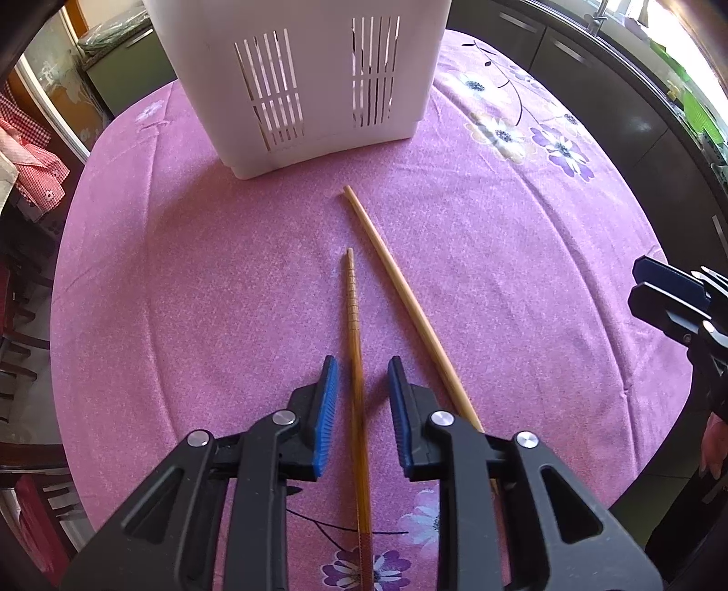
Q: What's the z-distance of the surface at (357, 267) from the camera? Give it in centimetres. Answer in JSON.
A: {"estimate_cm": 14.5}
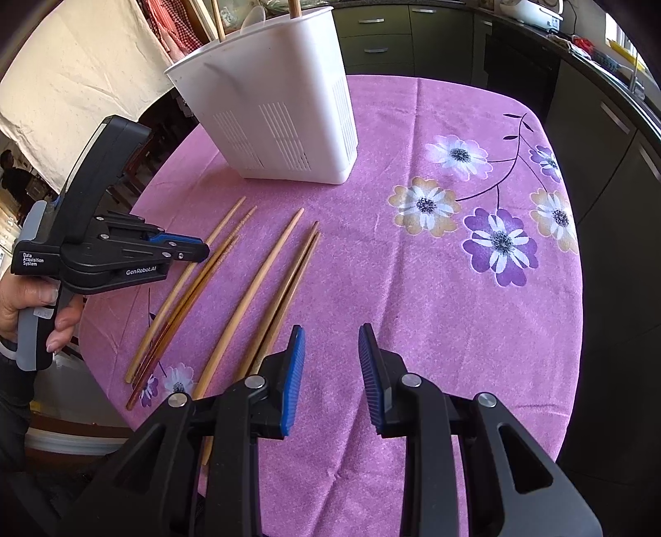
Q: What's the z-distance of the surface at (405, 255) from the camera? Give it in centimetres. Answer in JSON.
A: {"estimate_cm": 18.6}
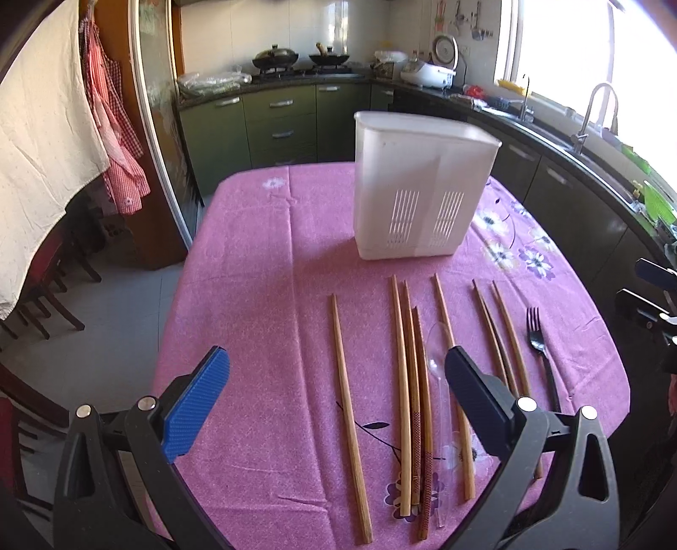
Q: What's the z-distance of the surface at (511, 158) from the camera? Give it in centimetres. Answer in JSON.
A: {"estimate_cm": 76.1}
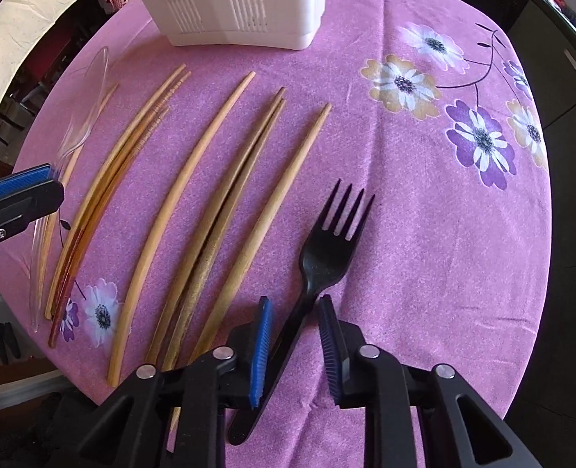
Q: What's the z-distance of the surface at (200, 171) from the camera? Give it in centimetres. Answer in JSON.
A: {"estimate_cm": 14.5}
